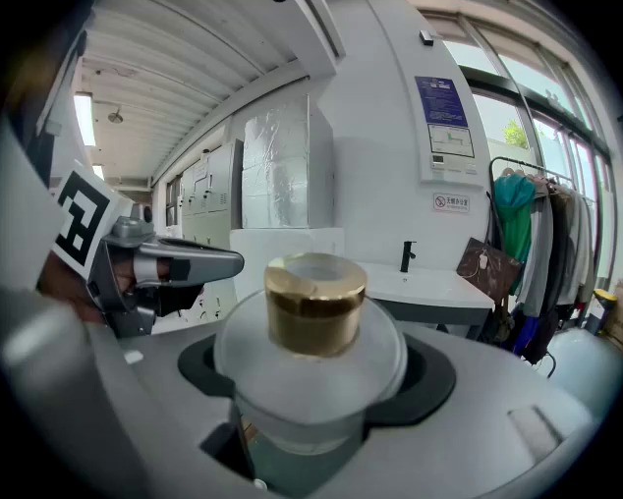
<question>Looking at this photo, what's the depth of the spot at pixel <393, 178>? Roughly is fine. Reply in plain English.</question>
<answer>Roughly 79 centimetres from the viewpoint.</answer>
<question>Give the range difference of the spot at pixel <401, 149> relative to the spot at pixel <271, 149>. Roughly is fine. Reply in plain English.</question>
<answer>That's about 10 centimetres.</answer>
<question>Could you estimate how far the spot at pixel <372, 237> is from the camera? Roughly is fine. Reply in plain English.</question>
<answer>Approximately 90 centimetres.</answer>
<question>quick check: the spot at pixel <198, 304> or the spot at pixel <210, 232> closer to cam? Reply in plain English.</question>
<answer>The spot at pixel <210, 232> sits closer.</answer>
